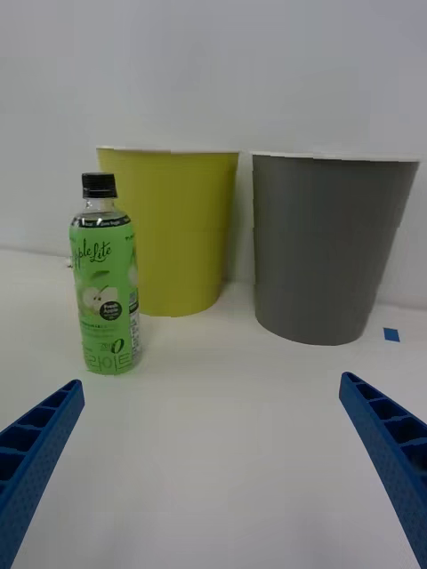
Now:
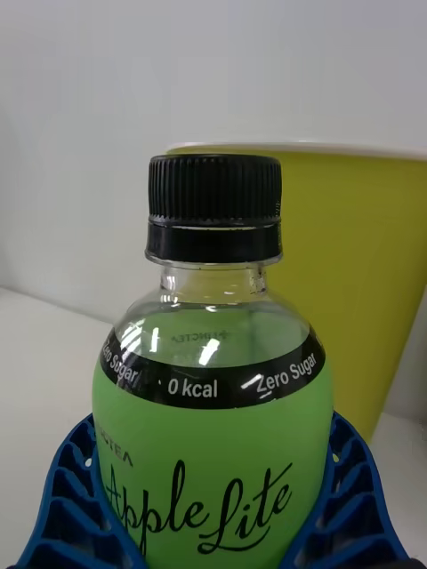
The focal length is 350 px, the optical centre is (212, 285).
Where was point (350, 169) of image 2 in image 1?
[172, 158]
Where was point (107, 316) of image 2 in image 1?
[59, 251]
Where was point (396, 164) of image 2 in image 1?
[190, 155]
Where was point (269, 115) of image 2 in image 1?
[153, 108]
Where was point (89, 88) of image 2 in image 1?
[23, 81]
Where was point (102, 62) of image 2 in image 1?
[31, 62]
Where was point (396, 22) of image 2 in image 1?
[214, 60]
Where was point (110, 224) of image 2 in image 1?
[53, 183]
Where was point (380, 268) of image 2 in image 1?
[193, 198]
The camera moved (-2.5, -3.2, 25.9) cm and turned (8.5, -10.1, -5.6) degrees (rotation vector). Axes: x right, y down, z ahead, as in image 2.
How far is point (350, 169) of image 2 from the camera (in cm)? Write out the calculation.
In image 1: (172, 158)
Lens distortion: small
With the camera's turn undone = (172, 158) rotated by (-8.5, 10.1, 5.6) degrees = (244, 214)
Shift in x = 244 − 350 = -106 px
Pixels from centre = 244 − 212 = 32 px
Depth = (focal length × move right − pixels from centre × move ahead) / shift = (350 × (-2.5) − 32 × 25.9) / (-106) = (-875 − 828.8) / (-106) = -1703.8 / (-106) = 16.1 cm
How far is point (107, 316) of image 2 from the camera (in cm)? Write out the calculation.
In image 1: (59, 251)
Lens distortion: small
With the camera's turn undone = (59, 251) rotated by (-8.5, 10.1, 5.6) degrees = (130, 293)
Shift in x = 130 − 107 = 23 px
Pixels from centre = 130 − 212 = -82 px
Depth = (focal length × move right − pixels from centre × move ahead) / shift = (350 × (-2.5) − (-82) × 25.9) / 23 = (-875 − (-2123.8)) / 23 = 1248.8 / 23 = 54.3 cm
